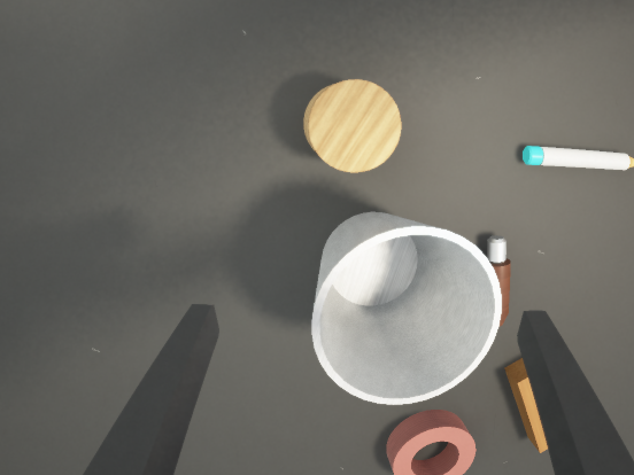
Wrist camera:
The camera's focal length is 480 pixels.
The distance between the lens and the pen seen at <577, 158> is 9 inches.
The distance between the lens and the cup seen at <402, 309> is 10 inches.
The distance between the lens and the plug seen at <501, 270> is 10 inches.
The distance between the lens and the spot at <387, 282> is 10 inches.
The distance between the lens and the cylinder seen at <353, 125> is 8 inches.
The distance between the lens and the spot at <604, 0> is 9 inches.
